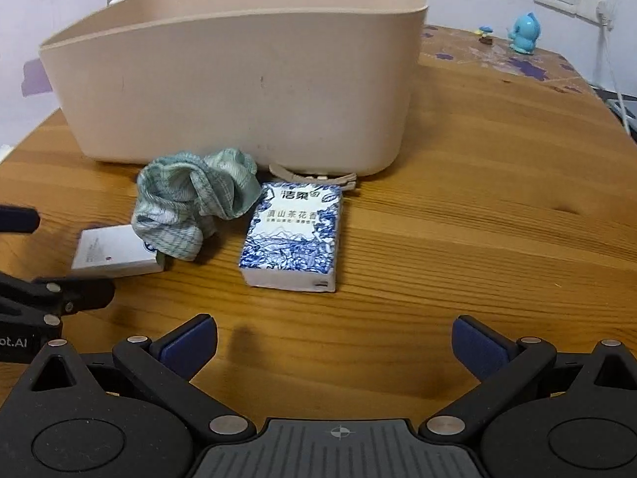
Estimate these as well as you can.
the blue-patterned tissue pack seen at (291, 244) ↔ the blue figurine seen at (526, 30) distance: 55.5 centimetres.
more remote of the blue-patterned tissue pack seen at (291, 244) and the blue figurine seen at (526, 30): The blue figurine.
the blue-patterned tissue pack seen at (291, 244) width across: 4.9 centimetres.
